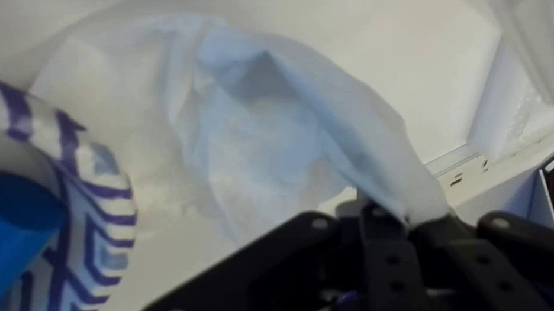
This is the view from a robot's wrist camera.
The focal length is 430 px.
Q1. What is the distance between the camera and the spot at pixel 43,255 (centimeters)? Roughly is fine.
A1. 19 centimeters.

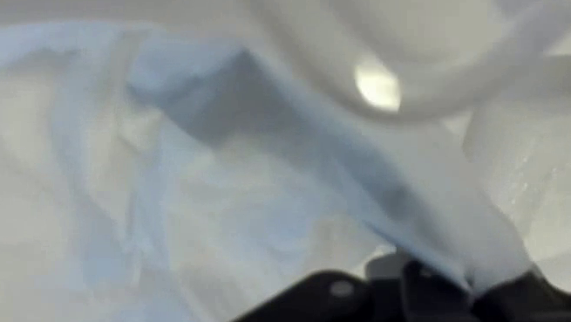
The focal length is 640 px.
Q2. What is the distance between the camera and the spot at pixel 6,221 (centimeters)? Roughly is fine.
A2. 18 centimeters.

